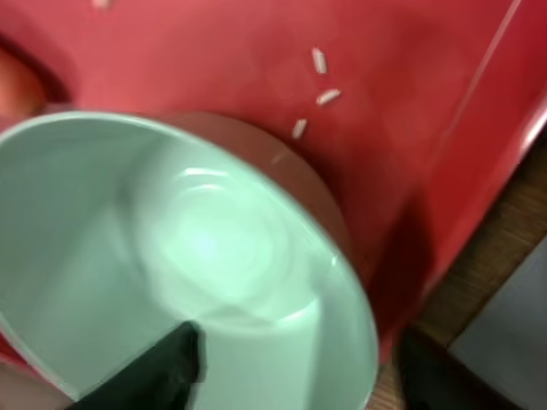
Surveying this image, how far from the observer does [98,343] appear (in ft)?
0.434

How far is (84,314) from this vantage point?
13.1 cm

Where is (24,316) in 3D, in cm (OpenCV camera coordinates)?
(-7.7, 3.4, 11.8)

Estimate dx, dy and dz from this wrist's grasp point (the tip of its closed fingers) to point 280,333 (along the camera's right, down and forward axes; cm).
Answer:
(-0.3, 1.3, 4.2)

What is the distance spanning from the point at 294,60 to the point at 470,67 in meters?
0.048

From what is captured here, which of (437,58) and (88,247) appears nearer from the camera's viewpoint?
(437,58)

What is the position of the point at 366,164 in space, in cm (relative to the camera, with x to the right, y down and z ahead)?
(2.9, -1.3, 11.5)

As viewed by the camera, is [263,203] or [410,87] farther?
[263,203]

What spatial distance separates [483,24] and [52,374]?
161 mm

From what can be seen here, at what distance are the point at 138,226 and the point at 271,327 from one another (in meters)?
0.061

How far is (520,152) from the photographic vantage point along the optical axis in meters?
0.095

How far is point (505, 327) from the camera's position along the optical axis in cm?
12.6

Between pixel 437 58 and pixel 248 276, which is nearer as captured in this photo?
pixel 437 58

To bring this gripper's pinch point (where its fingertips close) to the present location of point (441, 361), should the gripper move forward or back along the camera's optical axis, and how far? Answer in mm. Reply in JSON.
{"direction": "back", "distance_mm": 27}

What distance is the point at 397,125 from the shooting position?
0.350ft

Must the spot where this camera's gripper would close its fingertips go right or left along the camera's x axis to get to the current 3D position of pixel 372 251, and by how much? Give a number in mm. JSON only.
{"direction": "right", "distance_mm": 29}

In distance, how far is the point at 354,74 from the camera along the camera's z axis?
4.08 inches

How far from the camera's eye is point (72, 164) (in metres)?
0.113

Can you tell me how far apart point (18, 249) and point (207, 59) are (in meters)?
0.082

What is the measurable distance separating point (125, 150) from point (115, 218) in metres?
0.029

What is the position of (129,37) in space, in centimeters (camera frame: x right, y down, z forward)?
(-4.5, -5.3, 11.8)

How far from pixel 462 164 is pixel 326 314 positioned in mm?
64

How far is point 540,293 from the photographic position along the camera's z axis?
0.116 metres

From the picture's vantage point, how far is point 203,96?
12.0cm

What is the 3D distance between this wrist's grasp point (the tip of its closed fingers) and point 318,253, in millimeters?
34
